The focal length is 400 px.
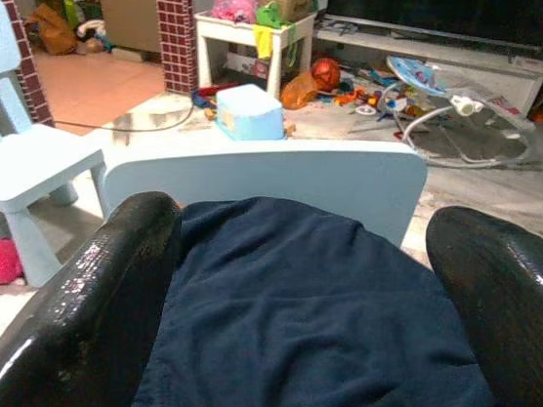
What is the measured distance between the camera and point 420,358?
0.881 ft

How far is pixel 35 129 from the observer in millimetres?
1155

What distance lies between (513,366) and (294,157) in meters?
0.388

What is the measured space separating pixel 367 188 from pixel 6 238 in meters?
1.038

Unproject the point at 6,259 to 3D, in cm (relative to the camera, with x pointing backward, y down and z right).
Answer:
(-101.9, 14.0, -67.0)

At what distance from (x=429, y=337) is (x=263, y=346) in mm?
126

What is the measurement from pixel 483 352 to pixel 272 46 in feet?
6.102

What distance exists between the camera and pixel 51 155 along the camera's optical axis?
105.0 centimetres

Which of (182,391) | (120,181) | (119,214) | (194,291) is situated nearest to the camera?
(119,214)

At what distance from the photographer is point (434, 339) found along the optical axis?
0.958 feet

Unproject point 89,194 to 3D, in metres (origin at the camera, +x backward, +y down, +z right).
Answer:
(-1.362, -0.031, -0.622)

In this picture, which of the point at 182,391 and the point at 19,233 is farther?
the point at 19,233

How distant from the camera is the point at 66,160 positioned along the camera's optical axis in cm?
103.7

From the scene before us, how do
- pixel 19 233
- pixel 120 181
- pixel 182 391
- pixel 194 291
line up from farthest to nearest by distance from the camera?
pixel 19 233 → pixel 120 181 → pixel 194 291 → pixel 182 391

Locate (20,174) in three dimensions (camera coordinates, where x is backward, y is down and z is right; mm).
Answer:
(-986, -73, -620)

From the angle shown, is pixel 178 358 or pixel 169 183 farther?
pixel 169 183

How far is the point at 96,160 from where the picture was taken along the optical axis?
1.088 metres

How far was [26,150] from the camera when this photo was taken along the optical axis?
106.6 centimetres

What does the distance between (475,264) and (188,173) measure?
382mm

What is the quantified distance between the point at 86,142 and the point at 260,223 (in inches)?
34.88

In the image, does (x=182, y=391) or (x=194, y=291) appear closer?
(x=182, y=391)

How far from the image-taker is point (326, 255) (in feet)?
1.247

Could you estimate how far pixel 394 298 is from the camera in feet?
1.099
